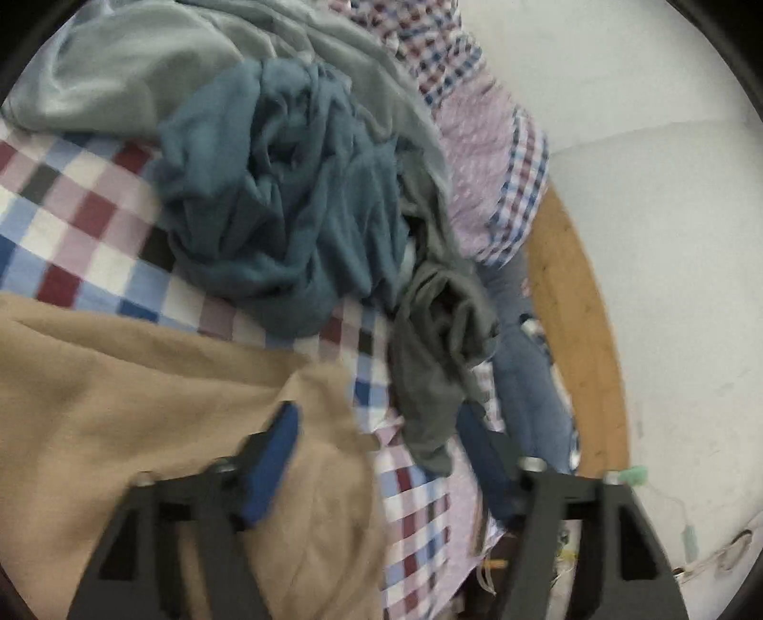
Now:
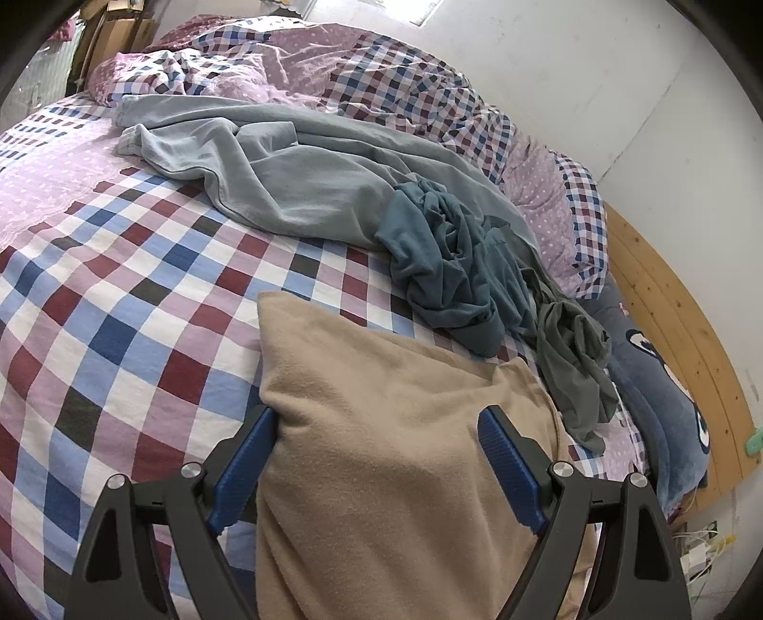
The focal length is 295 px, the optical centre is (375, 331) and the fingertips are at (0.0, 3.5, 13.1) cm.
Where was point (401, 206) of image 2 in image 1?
[230, 82]
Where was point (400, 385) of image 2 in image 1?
[60, 447]
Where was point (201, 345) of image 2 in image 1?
out of view
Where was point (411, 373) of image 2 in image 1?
[94, 411]
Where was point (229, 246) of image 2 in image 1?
out of view
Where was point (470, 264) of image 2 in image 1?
[303, 189]
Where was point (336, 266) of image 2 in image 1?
[83, 178]
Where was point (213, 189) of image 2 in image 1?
out of view
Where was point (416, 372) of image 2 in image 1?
[104, 407]
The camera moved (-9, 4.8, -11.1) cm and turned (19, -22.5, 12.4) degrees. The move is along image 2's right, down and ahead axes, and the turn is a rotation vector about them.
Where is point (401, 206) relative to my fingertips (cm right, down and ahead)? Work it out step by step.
In image 1: (230, 82)
Lens distortion: too large to triangulate
Depth by eye ≈ 31.1 cm
Right of the camera ≈ 2.9 cm
Down from the camera ≈ -14.1 cm
Offset = (right, down, depth) − fingertips = (2.9, -14.1, 31.1) − (0.0, 3.5, 13.1) = (2.9, -17.6, 18.0) cm
If I closed now, would that point be between the fingertips? no
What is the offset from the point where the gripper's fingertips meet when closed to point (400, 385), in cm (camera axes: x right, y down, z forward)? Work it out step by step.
In image 1: (60, 447)
Lens distortion: too large to triangulate
Depth by eye ≈ 17.3 cm
Right of the camera = (x − centre x) × depth / focal length = (400 − 375) × 17.3 / 295 = 1.5 cm
Down from the camera = (y − centre y) × depth / focal length = (385 − 331) × 17.3 / 295 = 3.2 cm
Offset = (right, down, depth) − fingertips = (1.5, 3.2, 17.3) − (0.0, 3.5, 13.1) = (1.5, -0.3, 4.2) cm
If I closed now, would that point be between the fingertips? no
